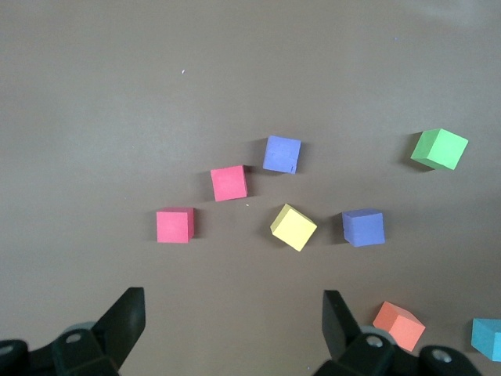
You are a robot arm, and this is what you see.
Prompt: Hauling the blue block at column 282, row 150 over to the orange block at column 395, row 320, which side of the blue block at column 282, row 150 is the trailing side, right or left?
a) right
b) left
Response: b

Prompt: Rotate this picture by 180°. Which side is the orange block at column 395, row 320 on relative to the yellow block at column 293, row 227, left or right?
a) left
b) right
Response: a

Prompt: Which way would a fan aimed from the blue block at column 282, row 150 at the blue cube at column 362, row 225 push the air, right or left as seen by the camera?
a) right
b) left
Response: a

